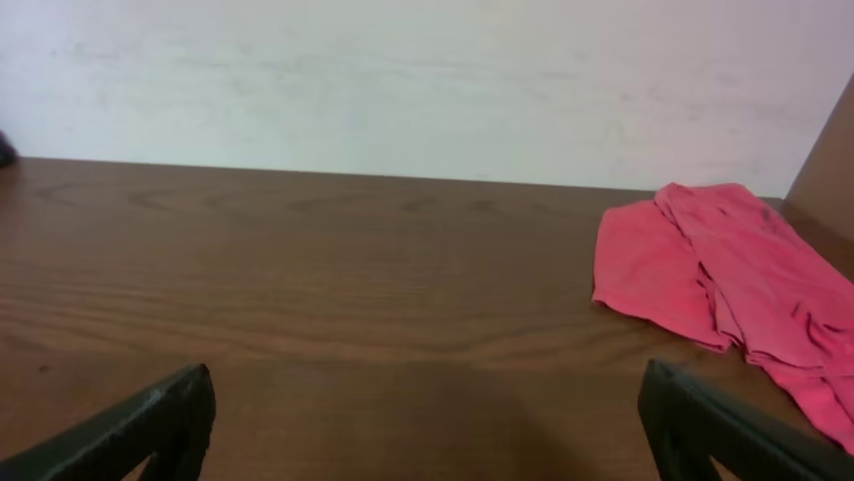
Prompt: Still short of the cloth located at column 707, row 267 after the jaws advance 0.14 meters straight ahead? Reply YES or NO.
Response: YES

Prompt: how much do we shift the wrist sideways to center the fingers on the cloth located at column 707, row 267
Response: 28.8 centimeters right, more or less.

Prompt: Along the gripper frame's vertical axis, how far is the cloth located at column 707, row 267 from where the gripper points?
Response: It's 13.8 centimeters down in the gripper's frame.

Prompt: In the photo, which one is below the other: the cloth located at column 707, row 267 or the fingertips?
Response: In the photo, the fingertips are below the cloth located at column 707, row 267.

